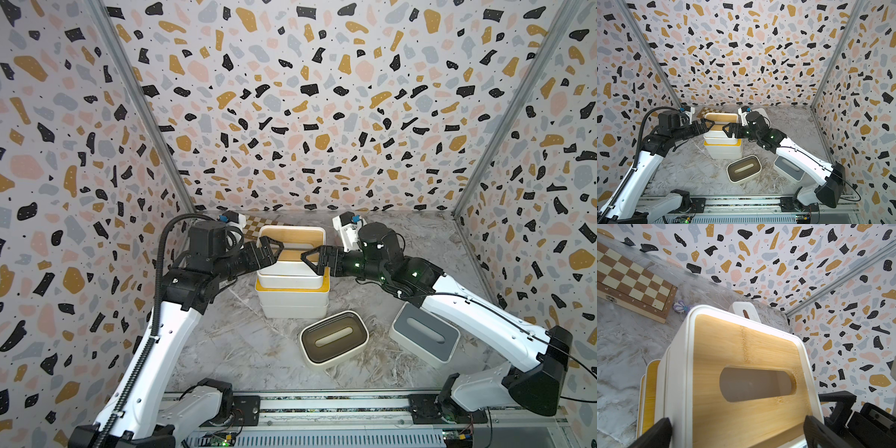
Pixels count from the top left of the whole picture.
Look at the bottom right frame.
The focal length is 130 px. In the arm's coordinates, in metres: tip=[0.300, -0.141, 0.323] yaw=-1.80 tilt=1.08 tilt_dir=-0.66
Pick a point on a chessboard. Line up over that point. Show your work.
Chessboard: pixel (612, 271)
Where the gripper would land: (731, 423)
Offset right in the picture ≈ -0.177 m
Offset up in the picture ≈ 0.304 m
Picture right, in the arm's axes = (cos(yaw), sin(yaw)) = (cos(-1.80), sin(-1.80)) = (-0.227, -0.974)
Picture up, in the arm's axes = (-sin(yaw), cos(yaw)) = (0.974, -0.227)
Move = offset right × picture right + offset up × picture up = -0.177 × (-0.227, -0.974) + 0.304 × (0.974, -0.227) = (0.336, 0.103) m
Goal = tip + move = (0.300, -0.141) + (0.336, 0.103) = (0.636, -0.038) m
Length of the move = √(0.336² + 0.103²) = 0.351 m
Lined up before moving (within 0.02 m)? 0.351 ≥ 0.02, so no
